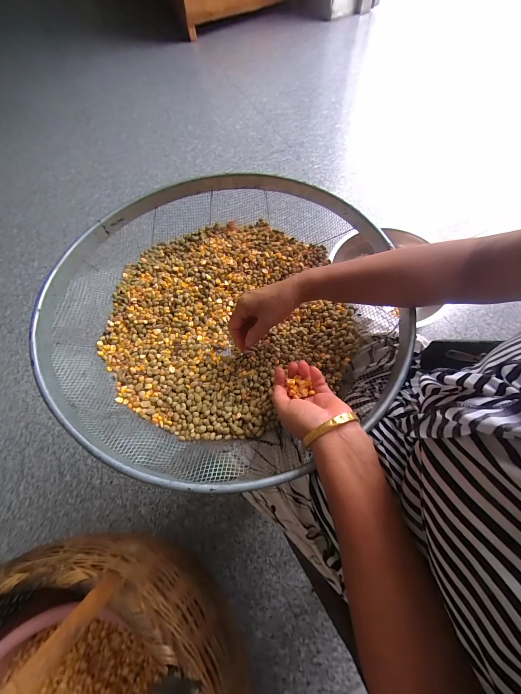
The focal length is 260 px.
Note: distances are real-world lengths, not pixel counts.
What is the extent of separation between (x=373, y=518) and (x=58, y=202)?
143.4cm

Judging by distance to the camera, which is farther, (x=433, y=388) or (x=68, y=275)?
(x=68, y=275)

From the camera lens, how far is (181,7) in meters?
1.23

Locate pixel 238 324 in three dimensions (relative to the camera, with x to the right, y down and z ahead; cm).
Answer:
(-3.1, -3.2, 36.3)

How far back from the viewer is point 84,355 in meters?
0.37

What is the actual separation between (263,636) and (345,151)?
62.01 inches

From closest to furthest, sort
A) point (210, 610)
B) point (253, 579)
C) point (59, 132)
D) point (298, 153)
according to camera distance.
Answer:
point (210, 610) < point (253, 579) < point (298, 153) < point (59, 132)

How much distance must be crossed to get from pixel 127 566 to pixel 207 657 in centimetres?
14.7

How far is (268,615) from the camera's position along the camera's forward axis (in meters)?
0.57

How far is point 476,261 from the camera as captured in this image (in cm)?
28.1

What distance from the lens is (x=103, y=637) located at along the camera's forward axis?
409 millimetres

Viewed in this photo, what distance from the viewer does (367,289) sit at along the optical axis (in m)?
0.33

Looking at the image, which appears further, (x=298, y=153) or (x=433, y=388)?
(x=298, y=153)

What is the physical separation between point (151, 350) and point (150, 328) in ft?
0.13

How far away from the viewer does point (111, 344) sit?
15.76 inches

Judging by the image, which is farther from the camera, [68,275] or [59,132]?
[59,132]

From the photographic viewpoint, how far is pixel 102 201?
3.387 feet

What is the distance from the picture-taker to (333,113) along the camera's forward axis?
1.14m

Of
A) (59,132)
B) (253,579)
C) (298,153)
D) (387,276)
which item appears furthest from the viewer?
(59,132)

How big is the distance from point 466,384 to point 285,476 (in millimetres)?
176

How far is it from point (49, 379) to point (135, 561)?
0.28 m

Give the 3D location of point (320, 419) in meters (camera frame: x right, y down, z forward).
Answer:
(0.059, 0.071, 0.253)

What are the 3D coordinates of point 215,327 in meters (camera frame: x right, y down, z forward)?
(-0.076, -0.033, 0.435)
